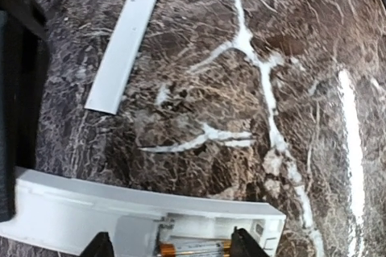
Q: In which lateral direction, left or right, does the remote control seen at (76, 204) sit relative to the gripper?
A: Left.
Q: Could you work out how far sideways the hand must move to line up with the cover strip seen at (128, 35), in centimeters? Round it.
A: Left: 3 centimeters.
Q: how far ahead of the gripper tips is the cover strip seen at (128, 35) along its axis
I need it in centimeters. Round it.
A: 16 centimeters.
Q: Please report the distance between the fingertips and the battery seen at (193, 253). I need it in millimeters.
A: 17 millimeters.
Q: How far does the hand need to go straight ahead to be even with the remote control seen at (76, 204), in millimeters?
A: 10 millimeters.
